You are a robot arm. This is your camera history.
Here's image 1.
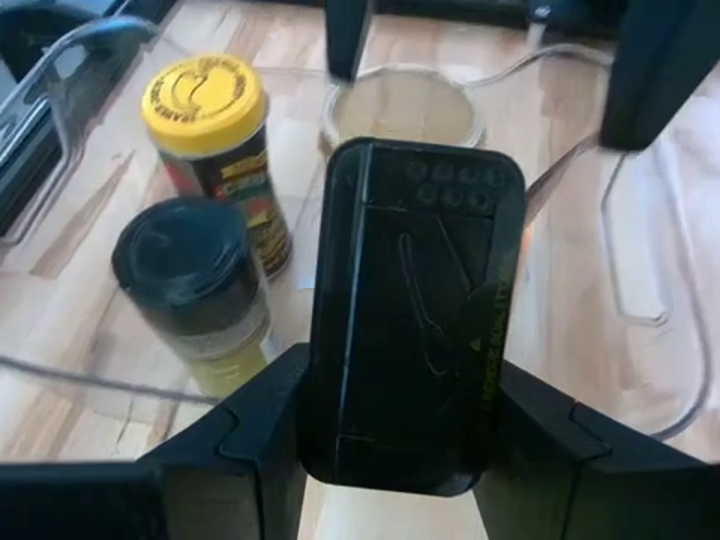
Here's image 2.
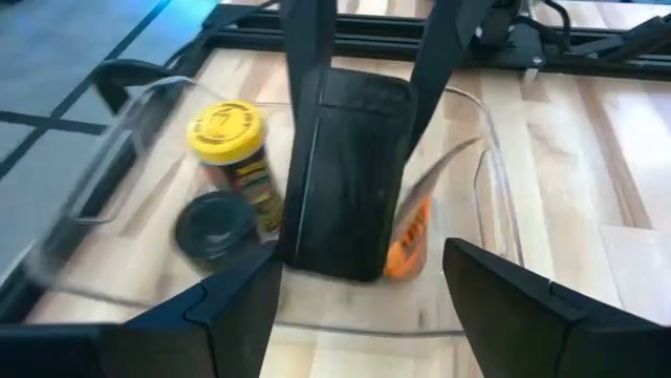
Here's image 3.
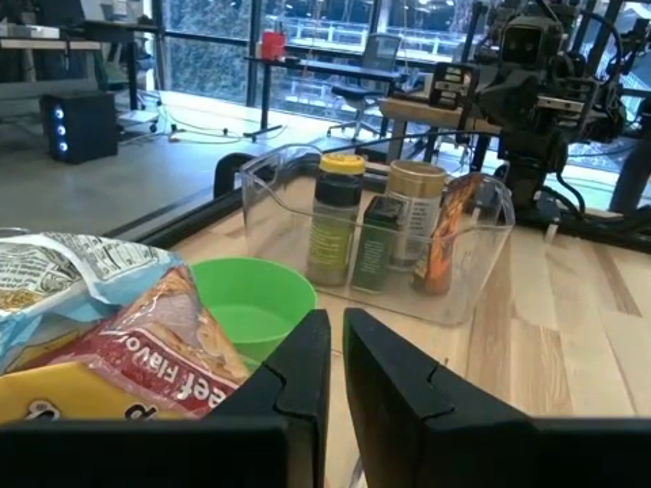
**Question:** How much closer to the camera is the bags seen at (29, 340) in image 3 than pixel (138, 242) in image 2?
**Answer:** 147 mm.

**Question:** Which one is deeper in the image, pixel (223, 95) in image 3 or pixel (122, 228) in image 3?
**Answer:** Pixel (223, 95) in image 3.

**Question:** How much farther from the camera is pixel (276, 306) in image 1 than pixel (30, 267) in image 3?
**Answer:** 100 mm.

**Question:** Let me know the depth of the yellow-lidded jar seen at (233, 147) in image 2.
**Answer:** 209 mm.

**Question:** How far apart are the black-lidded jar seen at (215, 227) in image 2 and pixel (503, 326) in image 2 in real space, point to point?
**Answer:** 145 mm.

